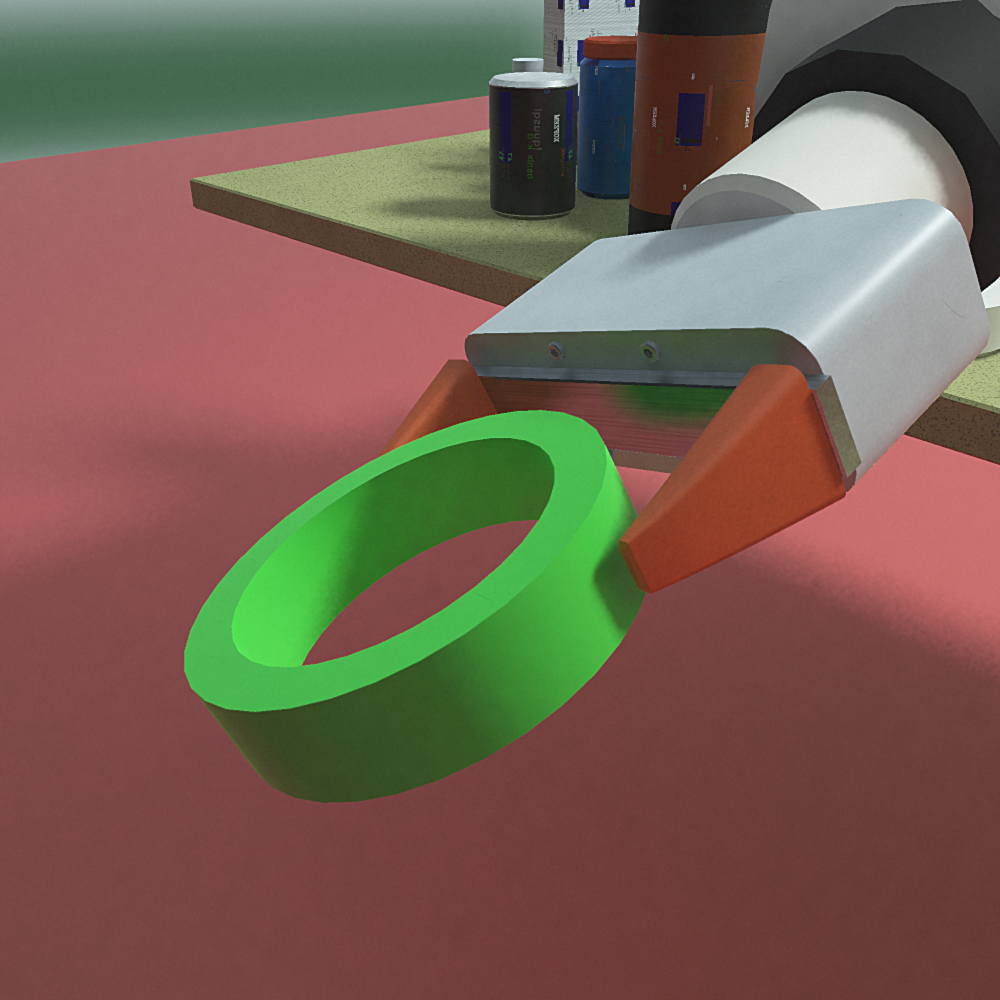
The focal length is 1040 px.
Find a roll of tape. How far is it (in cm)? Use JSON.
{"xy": [450, 659], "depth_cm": 17.6}
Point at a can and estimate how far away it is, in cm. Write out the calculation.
Location: (533, 144)
Edges: (533, 72), (533, 219)
Size in the image = 219 − 72 = 147 px
Real size ≈ 11.6 cm
Distance = focal length × real size ÷ size in the image = 1040 × 11.6 ÷ 147 = 82.1 cm
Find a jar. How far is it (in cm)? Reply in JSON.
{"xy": [606, 116], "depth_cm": 90.9}
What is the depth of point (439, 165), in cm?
109.6
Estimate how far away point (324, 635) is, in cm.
150.0
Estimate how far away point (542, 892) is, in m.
1.09
